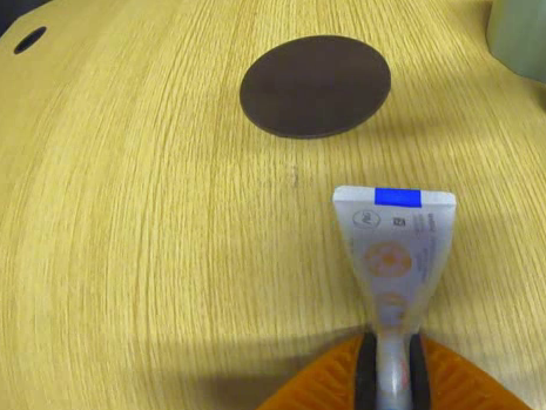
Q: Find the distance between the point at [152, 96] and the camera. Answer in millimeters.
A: roughly 253 mm
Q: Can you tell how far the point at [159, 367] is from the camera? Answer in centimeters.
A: roughly 17.0 cm
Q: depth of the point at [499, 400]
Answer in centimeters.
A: roughly 8.2 cm
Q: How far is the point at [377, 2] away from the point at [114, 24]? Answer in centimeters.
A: roughly 27.0 cm
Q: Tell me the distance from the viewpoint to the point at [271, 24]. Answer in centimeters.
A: roughly 26.2 cm
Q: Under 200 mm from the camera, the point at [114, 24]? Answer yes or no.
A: no
